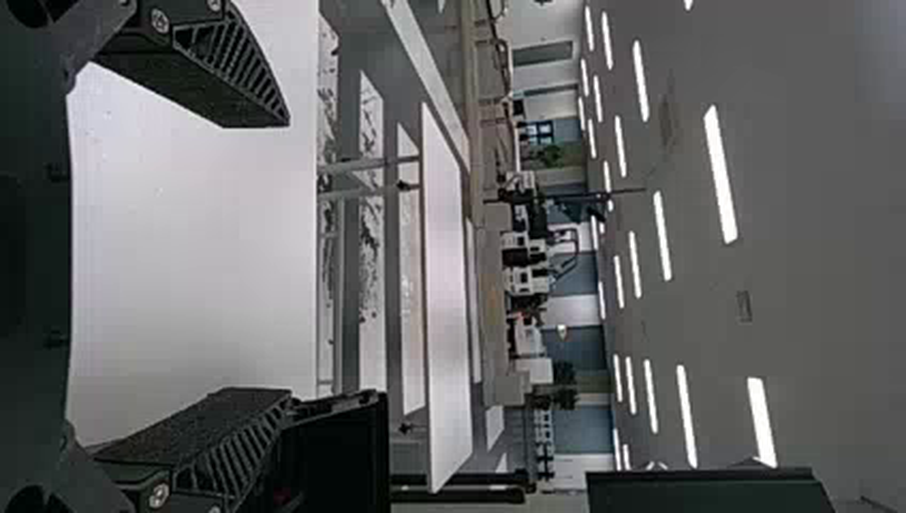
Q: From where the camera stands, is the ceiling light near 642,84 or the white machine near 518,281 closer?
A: ceiling light
